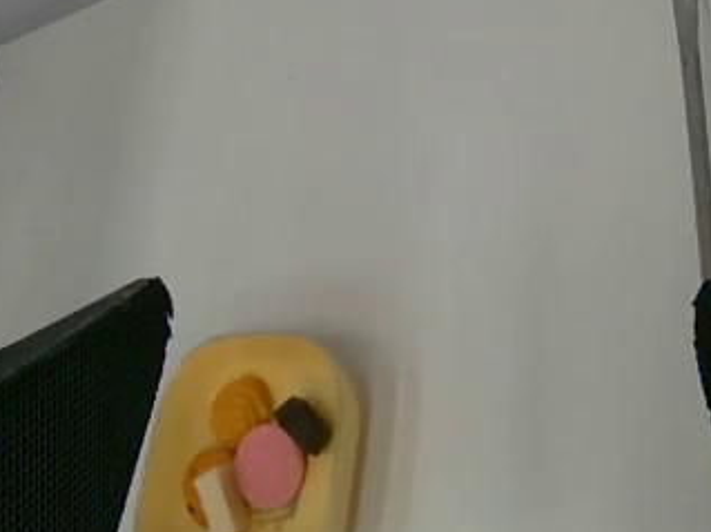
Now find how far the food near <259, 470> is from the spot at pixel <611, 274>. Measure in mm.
220
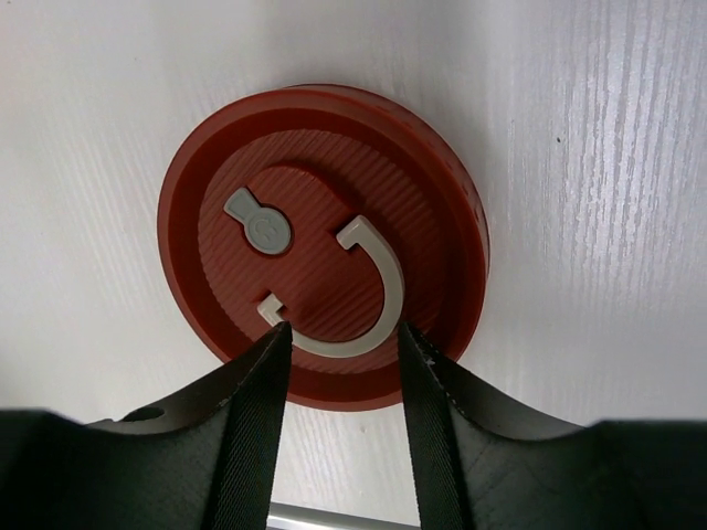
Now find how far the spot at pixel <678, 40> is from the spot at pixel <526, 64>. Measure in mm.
35
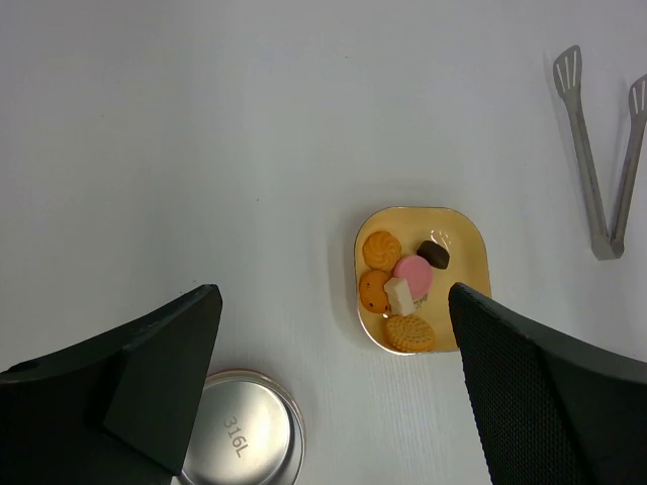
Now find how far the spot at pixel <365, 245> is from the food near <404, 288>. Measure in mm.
59
